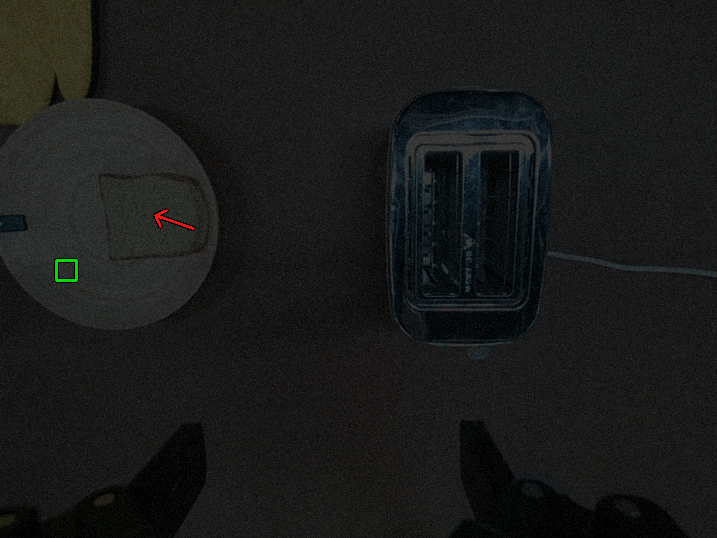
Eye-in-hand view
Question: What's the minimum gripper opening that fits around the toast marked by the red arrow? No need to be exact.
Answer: 5 inches.

